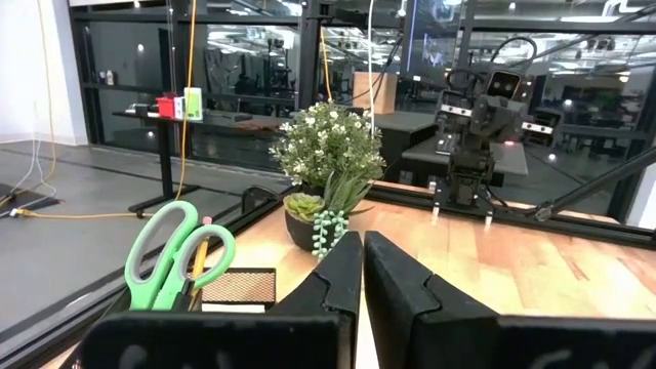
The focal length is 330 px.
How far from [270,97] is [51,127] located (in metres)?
2.637

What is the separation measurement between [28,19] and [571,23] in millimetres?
5332

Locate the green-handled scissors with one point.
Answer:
(168,255)

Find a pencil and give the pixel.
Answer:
(201, 259)

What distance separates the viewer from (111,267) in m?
1.831

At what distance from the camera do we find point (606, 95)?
113.05 inches

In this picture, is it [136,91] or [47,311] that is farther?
[136,91]

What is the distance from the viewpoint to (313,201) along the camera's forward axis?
1.669 ft

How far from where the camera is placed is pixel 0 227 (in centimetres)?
215.7

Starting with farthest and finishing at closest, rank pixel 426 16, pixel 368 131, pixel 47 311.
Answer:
pixel 47 311 → pixel 426 16 → pixel 368 131

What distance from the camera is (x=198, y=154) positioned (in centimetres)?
395.6

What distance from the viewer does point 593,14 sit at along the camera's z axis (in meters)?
2.772

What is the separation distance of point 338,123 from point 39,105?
15.375 ft

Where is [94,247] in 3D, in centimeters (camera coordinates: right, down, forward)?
(-145.1, 36.7, 201.9)

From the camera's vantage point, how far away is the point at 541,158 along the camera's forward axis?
123.58 inches

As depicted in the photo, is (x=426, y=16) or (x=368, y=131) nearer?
(x=368, y=131)

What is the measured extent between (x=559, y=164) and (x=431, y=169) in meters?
2.840

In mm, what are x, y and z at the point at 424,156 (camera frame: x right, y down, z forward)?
(281, -95, 997)

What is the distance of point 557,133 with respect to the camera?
0.503 meters
